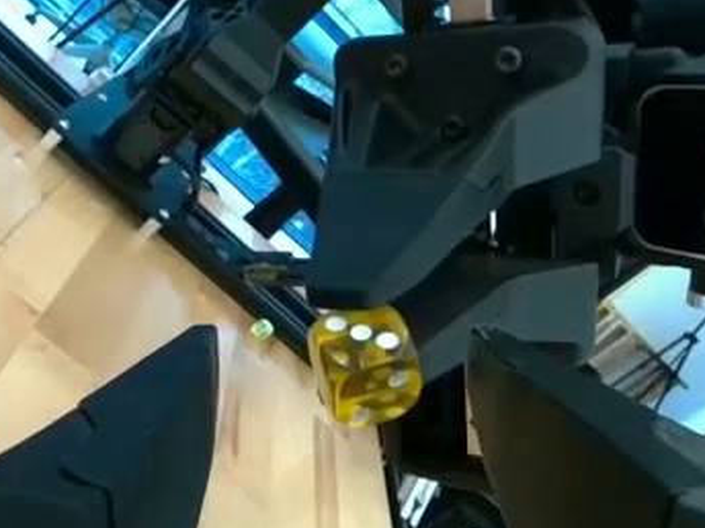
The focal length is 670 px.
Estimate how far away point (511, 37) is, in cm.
13.6
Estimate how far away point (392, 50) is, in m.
0.146
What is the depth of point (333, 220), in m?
0.120
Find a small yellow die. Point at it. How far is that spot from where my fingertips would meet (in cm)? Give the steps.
Where the fingertips would meet: at (338, 356), depth ~ 11.0 cm
Small yellow die: at (361, 367), depth ~ 10.3 cm
Ahead = object depth - fingertip depth = 10.3 - 11.0 = -0.7 cm
Right of the fingertips ~ 0.3 cm
Down from the fingertips ~ 0.1 cm
Straight-line distance = sqrt(ahead**2 + right**2 + down**2) = sqrt((-0.7)**2 + 0.3**2 + 0.1**2) = 0.8 cm
